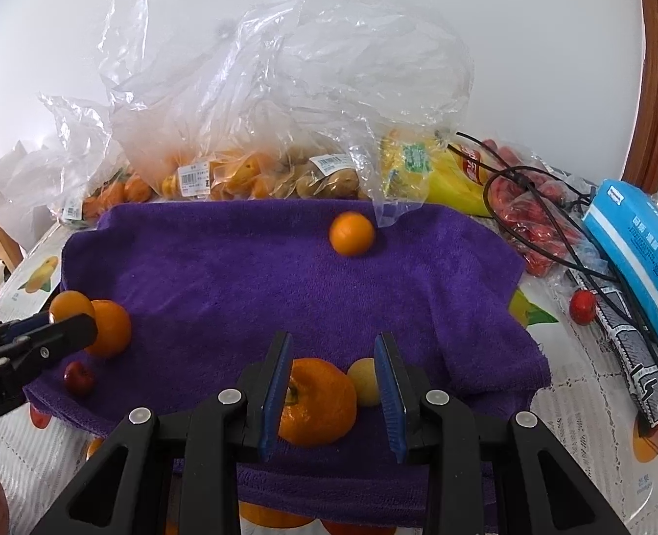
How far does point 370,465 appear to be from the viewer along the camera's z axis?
0.123 m

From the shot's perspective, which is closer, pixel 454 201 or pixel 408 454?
pixel 408 454

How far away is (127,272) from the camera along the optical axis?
237 mm

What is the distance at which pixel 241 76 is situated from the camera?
20.5 cm

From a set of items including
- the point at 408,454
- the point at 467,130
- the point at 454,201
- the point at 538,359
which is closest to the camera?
the point at 408,454

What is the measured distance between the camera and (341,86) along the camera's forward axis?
0.684ft

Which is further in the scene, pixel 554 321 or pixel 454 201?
pixel 454 201

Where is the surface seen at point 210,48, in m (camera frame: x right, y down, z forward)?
(-0.088, -0.159, 0.165)

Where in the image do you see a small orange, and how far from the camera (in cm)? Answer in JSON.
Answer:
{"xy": [351, 234], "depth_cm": 22.7}

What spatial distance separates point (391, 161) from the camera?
26.4 centimetres

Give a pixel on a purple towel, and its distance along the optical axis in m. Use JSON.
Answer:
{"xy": [240, 273], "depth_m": 0.230}

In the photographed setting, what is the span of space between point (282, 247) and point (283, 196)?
6.9 cm

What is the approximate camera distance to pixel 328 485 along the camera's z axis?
0.093 metres

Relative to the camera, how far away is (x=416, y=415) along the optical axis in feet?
0.230

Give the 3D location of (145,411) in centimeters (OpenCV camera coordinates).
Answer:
(-5.1, 4.0, 6.5)

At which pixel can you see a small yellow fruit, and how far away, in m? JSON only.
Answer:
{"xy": [364, 381], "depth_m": 0.138}

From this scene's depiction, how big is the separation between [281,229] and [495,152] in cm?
26.5

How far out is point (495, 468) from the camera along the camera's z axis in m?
0.061

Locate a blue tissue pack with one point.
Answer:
[646,244]

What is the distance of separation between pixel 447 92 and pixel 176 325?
0.246 metres

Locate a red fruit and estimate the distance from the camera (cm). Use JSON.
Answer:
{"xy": [582, 306], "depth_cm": 16.7}

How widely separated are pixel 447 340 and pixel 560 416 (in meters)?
0.094
